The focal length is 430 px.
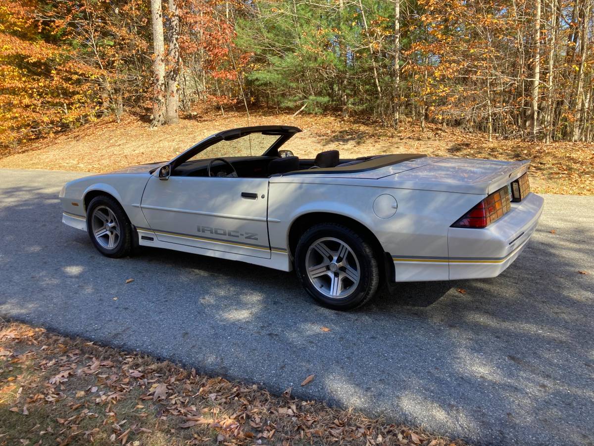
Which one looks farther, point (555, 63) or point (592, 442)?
point (555, 63)

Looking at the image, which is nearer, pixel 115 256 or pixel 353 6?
pixel 115 256

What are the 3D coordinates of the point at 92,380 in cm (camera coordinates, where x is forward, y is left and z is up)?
(278, 132, -101)

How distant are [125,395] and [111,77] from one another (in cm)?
2188

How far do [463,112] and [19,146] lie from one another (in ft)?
70.5

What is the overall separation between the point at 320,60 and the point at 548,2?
743cm

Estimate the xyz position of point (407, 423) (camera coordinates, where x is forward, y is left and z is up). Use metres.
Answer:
(2.34, -0.60, -1.09)

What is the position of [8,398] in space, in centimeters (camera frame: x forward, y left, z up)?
(261, 175, -106)

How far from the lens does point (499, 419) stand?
2.34m

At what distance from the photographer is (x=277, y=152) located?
541 centimetres

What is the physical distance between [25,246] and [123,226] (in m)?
1.83

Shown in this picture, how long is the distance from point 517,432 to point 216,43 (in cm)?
1748

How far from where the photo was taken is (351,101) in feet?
55.4

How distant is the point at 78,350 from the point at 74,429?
3.02ft

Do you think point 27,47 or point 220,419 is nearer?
point 220,419

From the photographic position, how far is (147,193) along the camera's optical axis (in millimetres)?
4738

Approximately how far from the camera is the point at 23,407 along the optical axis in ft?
8.27

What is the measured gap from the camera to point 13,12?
19688 mm

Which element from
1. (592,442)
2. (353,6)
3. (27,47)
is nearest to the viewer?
(592,442)

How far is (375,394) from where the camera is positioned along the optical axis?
259cm

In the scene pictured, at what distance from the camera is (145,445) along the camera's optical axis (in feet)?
7.27

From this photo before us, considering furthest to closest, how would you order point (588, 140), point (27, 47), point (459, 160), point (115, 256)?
point (27, 47), point (588, 140), point (115, 256), point (459, 160)

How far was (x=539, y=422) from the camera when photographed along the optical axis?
7.57 ft
